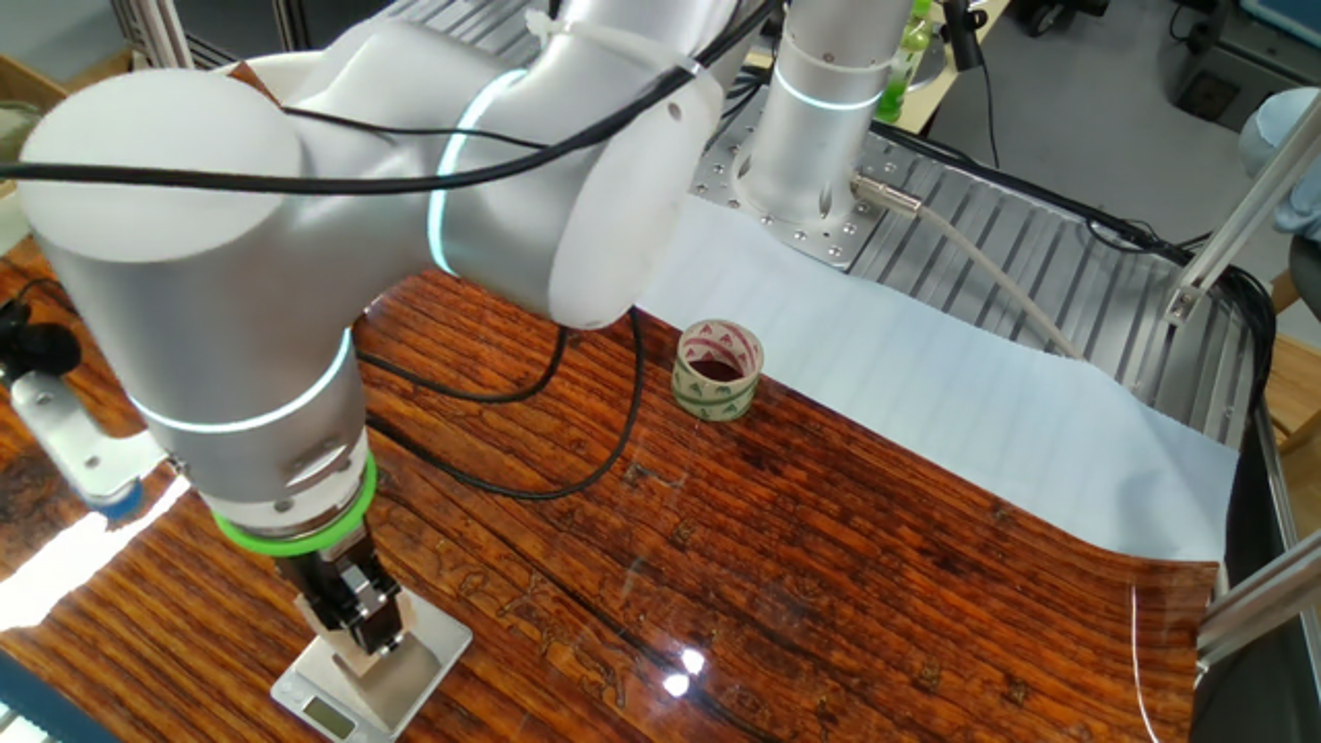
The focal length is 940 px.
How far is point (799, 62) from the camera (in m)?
1.000
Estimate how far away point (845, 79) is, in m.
0.990
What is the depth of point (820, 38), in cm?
96.4
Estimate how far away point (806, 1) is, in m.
0.961
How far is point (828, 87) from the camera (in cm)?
100.0
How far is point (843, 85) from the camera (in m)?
0.996
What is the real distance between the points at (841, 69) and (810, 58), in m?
0.034
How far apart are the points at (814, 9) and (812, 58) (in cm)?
5.1
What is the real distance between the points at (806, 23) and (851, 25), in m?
0.051
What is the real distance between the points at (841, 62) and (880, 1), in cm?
7.5
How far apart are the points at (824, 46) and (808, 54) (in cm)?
2.3
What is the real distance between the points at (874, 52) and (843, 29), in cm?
4.5
